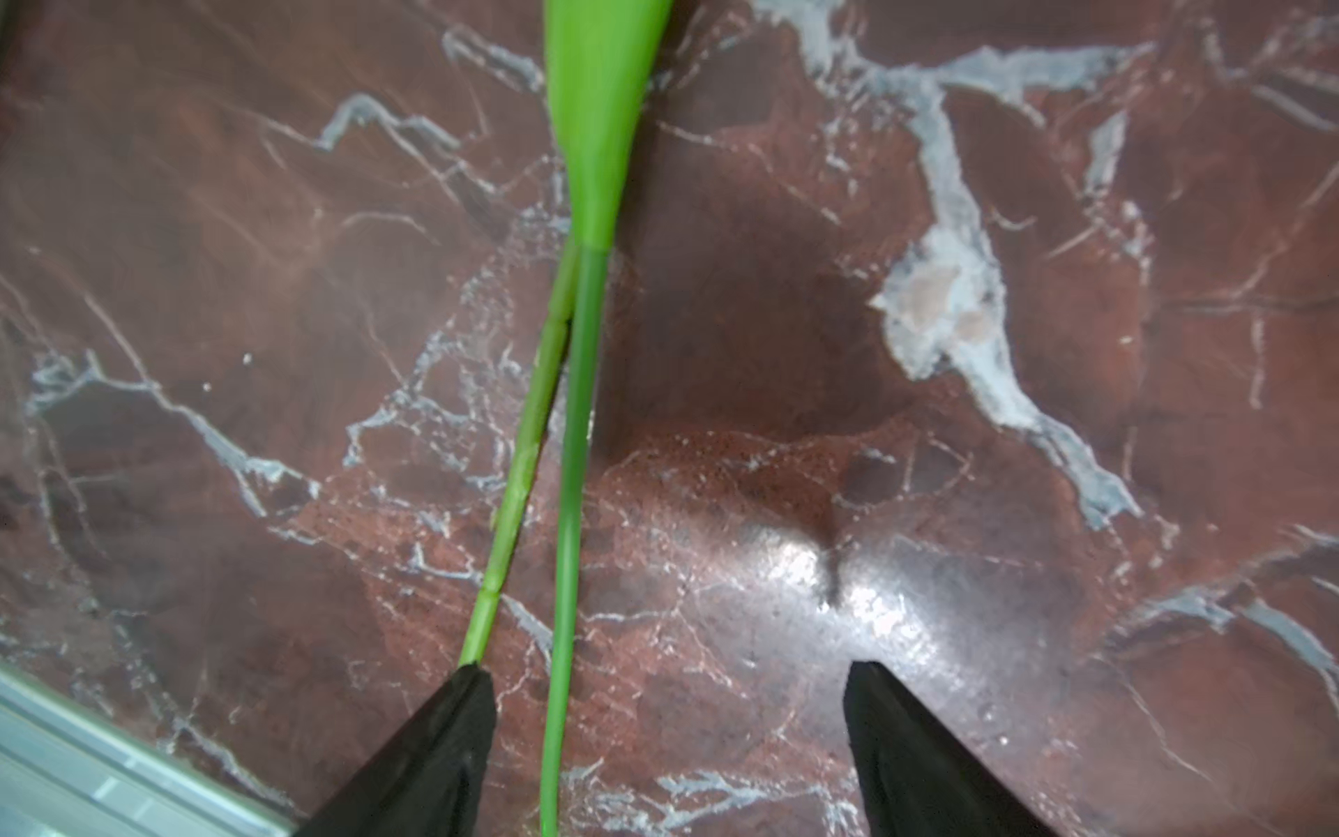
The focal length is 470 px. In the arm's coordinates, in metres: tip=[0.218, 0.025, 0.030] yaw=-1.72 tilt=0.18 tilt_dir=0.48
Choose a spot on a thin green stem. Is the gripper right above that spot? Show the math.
Thin green stem: at (574, 448)
Going straight down, the gripper lands at: (678, 608)
Offset right in the picture ≈ -0.023 m
Offset up in the picture ≈ 0.040 m
Picture right, in the arm's axes = (cos(yaw), sin(yaw)) = (cos(-1.72), sin(-1.72)) = (-0.149, -0.989)
Picture up, in the arm's axes = (-sin(yaw), cos(yaw)) = (0.989, -0.149)
Move = offset right × picture right + offset up × picture up = -0.023 × (-0.149, -0.989) + 0.040 × (0.989, -0.149) = (0.043, 0.017) m
New position = tip + move = (0.218, 0.025) + (0.043, 0.017) = (0.261, 0.042) m
Length of the move = √(0.043² + 0.017²) = 0.046 m
Lined up (within 0.02 m)? 0.046 ≥ 0.02, so no
